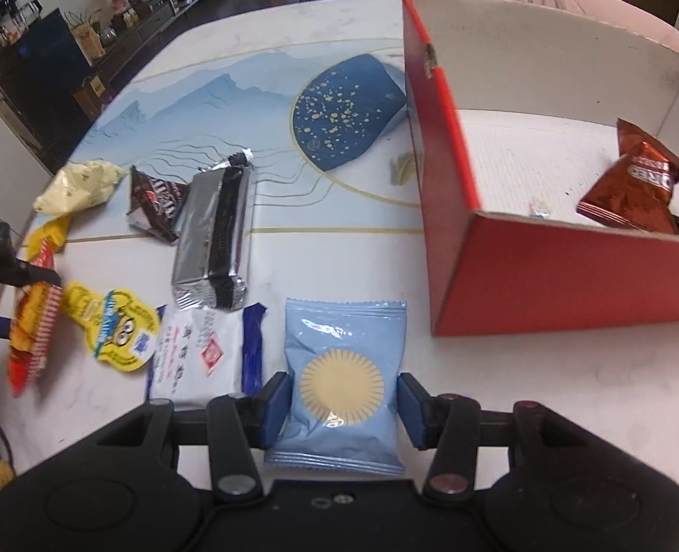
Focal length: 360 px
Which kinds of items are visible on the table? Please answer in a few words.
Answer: Wrapped snack packets and a box
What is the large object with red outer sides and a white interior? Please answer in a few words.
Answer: An open cardboard box
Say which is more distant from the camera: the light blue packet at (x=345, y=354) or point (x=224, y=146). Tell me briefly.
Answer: Point (x=224, y=146) is further away.
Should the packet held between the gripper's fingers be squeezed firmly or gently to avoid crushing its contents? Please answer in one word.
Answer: Gently
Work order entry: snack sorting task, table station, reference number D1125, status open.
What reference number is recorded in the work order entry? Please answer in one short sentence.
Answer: The recorded reference number is D1125.
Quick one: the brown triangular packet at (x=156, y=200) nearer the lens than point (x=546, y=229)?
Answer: No
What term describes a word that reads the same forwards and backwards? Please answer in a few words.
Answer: A palindrome
